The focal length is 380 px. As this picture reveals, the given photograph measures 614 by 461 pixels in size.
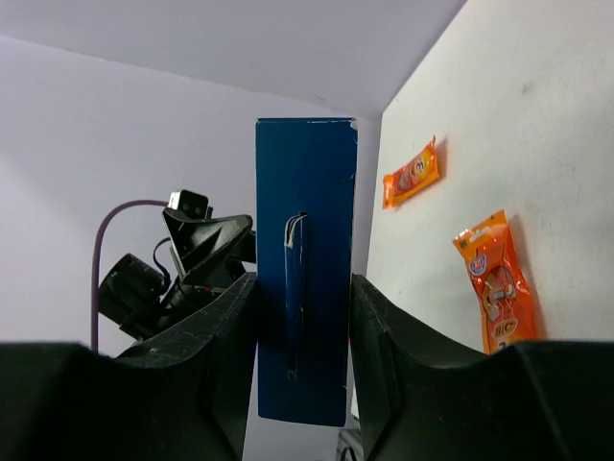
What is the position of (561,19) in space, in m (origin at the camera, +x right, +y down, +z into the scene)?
(0.266, -0.217, 0.388)

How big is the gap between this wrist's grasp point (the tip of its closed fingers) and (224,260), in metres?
0.215

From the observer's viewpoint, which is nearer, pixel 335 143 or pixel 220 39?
pixel 335 143

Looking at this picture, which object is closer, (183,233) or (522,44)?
(183,233)

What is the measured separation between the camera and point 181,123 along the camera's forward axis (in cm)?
88.0

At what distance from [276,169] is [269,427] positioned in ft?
2.541

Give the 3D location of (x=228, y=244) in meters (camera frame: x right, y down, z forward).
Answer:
(-0.069, 0.014, 0.342)

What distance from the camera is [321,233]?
12.4 centimetres

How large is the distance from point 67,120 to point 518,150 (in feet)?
2.869

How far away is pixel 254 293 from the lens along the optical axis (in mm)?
127

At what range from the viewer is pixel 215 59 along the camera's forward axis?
844mm

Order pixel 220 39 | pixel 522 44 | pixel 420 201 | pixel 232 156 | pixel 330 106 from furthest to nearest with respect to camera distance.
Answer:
pixel 330 106, pixel 232 156, pixel 220 39, pixel 420 201, pixel 522 44

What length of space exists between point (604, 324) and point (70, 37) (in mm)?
1049

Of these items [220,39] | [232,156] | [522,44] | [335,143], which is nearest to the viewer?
[335,143]

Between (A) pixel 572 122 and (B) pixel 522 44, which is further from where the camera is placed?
(B) pixel 522 44

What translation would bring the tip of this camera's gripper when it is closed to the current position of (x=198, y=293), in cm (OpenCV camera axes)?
(-10.9, 4.9, 24.7)

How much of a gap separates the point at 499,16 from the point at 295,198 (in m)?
0.541

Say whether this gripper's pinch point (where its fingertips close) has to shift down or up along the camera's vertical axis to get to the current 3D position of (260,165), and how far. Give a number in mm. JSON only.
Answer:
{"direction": "up", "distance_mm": 39}

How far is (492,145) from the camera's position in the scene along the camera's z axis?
0.464m

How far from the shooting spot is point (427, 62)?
725mm

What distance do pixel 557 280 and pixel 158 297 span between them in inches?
15.92

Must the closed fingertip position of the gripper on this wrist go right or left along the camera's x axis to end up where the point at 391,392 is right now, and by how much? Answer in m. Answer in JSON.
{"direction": "right", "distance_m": 0.018}

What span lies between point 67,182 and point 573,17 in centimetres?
88.6

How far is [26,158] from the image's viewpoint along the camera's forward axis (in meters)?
0.786

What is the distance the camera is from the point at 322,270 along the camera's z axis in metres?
0.126

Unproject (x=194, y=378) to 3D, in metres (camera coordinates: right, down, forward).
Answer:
(-0.019, 0.026, 0.064)

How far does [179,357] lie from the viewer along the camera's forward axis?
68 millimetres
